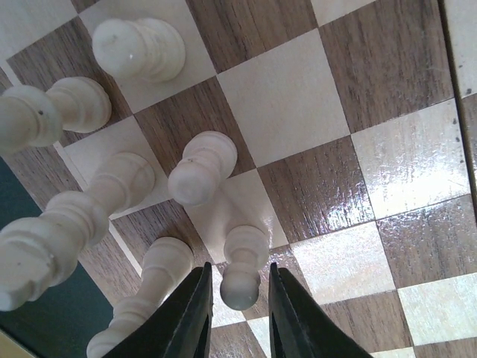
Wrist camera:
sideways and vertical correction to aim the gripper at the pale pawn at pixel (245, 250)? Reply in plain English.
Translate 0.1 centimetres to the right and 1.0 centimetres up.
